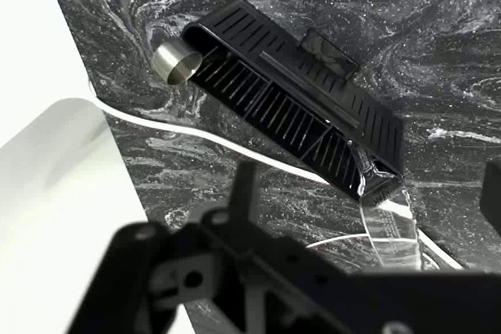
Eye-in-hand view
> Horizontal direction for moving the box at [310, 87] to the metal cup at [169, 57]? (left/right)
Left.
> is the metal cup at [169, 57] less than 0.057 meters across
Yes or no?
Yes.
